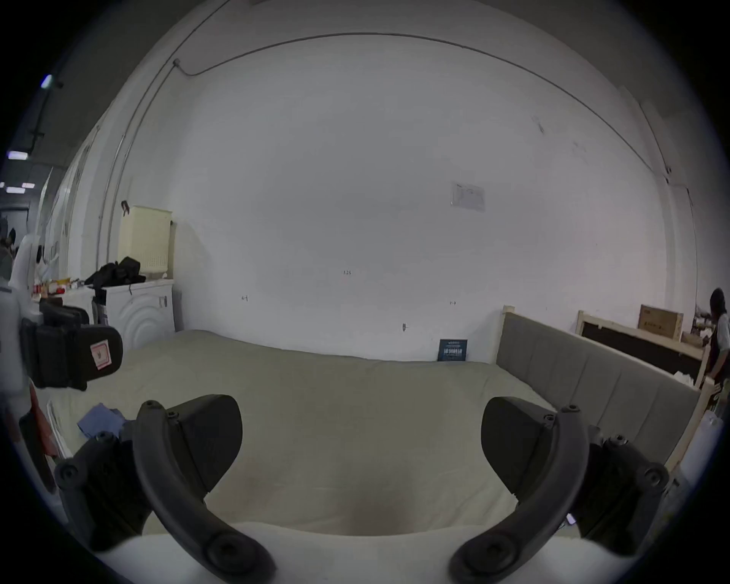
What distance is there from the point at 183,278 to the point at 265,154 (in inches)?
41.51

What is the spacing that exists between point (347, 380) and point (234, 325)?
858 millimetres

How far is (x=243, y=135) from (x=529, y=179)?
2.003 metres

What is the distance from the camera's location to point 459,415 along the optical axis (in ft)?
2.059

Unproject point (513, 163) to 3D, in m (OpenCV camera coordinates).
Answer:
(0.998, -0.870, 1.057)

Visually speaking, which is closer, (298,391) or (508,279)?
(298,391)

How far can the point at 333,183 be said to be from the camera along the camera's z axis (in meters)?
1.121

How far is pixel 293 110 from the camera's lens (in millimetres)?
1066

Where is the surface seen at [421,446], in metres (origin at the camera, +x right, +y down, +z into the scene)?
(0.160, 0.434, 0.497)

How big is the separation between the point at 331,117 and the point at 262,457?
1669mm

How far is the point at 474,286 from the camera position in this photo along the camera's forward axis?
1.150 meters

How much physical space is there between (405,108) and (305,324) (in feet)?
4.946

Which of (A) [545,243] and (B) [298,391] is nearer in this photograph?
(B) [298,391]

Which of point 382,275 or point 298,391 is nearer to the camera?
point 298,391

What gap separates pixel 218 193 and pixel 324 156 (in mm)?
774

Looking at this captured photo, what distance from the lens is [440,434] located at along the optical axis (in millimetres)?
540

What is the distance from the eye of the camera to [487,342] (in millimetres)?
1174

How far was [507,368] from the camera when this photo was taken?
937 mm

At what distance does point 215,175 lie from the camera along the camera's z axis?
1.134 m

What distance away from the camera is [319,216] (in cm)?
114.3

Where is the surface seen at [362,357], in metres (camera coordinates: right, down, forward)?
(-0.014, 0.367, 1.177)
